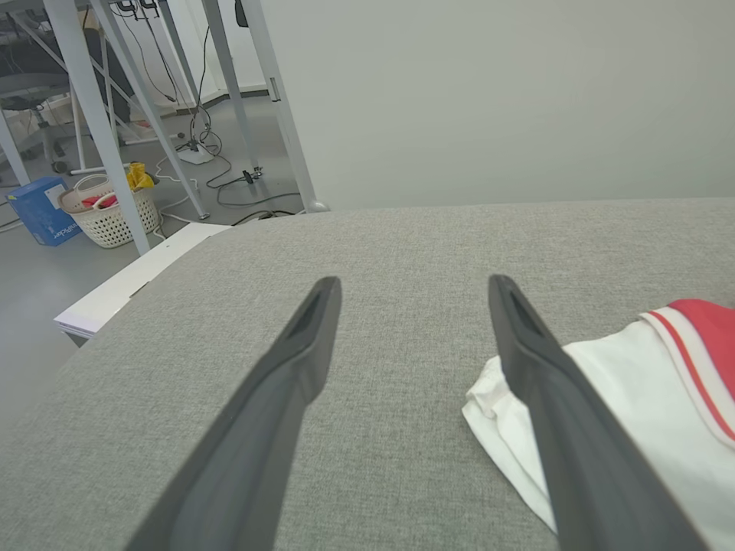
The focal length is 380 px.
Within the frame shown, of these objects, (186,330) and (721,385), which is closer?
(721,385)

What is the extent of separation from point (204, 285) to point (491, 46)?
1.439ft

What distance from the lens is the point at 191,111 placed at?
2.561 metres

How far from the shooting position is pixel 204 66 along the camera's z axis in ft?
8.225

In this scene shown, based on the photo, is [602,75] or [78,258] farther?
[78,258]

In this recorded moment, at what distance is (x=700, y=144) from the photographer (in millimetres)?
442

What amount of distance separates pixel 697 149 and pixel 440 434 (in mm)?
546

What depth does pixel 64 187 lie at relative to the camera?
133.4cm

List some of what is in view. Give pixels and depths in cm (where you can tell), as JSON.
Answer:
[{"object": "white woven basket", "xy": [110, 221], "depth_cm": 120.4}, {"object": "blue box", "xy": [39, 213], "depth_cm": 128.4}, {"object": "flat white board", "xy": [132, 284]}]

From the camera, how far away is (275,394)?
7.1 centimetres

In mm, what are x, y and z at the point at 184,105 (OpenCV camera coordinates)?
(-1220, -1147, 2543)

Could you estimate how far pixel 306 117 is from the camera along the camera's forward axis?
0.588 metres

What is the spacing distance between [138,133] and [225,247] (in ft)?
7.925

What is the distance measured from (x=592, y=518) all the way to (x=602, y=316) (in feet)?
0.618

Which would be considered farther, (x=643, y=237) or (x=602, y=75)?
(x=602, y=75)

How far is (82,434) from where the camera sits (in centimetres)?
22.7

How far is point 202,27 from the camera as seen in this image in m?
2.424

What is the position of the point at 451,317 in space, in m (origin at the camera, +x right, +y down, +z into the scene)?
(0.052, 0.026, 0.229)
